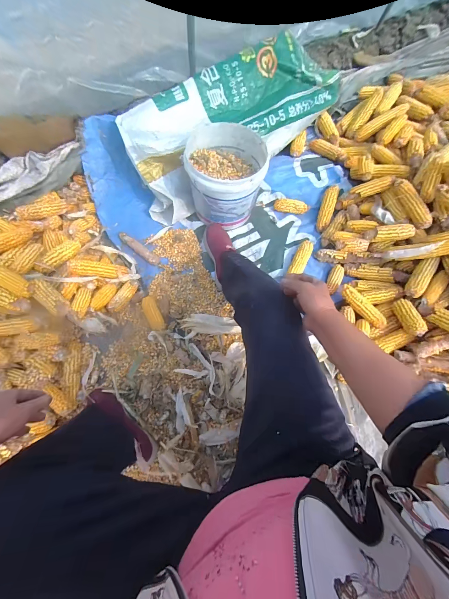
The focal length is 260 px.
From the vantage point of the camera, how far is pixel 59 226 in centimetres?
92.9

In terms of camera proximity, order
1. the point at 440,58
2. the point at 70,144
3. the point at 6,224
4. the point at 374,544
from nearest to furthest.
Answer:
the point at 374,544 < the point at 6,224 < the point at 70,144 < the point at 440,58

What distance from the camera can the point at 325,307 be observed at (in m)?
0.418

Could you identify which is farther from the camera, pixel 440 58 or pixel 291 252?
pixel 440 58

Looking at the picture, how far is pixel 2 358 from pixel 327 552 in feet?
2.819

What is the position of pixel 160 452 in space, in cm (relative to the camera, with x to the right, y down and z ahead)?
(-17.7, 42.3, 71.3)

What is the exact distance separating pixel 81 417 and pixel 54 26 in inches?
80.13

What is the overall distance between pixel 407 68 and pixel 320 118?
503 mm

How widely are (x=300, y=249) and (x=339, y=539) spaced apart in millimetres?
807

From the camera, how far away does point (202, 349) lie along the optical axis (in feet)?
2.727

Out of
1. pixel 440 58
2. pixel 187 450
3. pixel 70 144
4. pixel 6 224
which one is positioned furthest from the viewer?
pixel 440 58

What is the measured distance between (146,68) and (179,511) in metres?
1.570

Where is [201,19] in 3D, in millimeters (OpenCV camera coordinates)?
(-100, -1209, 1113)

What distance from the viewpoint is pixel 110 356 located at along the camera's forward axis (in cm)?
82.7

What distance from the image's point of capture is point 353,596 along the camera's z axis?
6.79 inches

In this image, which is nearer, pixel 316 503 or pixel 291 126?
pixel 316 503

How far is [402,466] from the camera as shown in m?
0.267

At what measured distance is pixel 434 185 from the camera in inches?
31.77

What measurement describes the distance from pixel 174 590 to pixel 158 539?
0.463 ft

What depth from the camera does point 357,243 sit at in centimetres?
86.1

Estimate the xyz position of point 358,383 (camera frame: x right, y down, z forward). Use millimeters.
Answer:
(189, 119, 363)

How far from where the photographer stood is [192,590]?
240 mm

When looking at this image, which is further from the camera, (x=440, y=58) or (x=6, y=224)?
(x=440, y=58)
